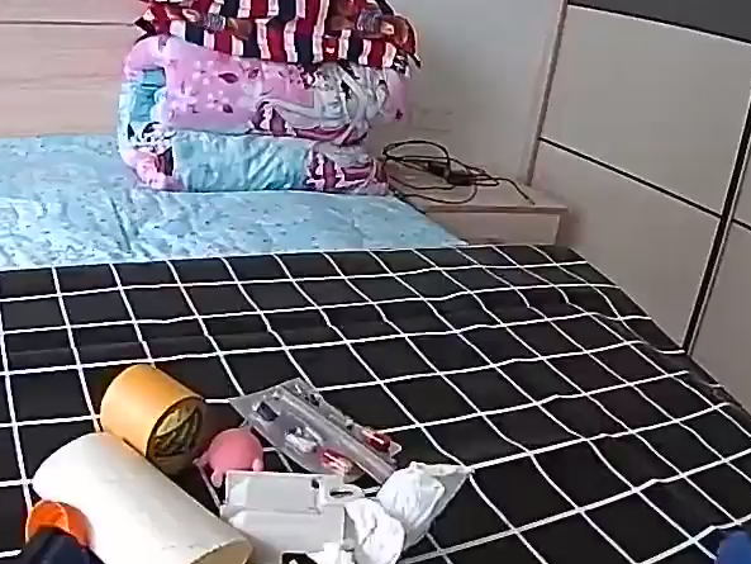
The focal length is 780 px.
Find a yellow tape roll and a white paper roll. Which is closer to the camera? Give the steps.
Yellow tape roll: pixel (148, 411), depth ≈ 37.5 cm
White paper roll: pixel (170, 548), depth ≈ 30.9 cm
Compare the depths: 30.9 < 37.5
Answer: white paper roll
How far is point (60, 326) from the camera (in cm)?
50.0
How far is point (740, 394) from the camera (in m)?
1.985
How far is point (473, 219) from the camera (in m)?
2.150
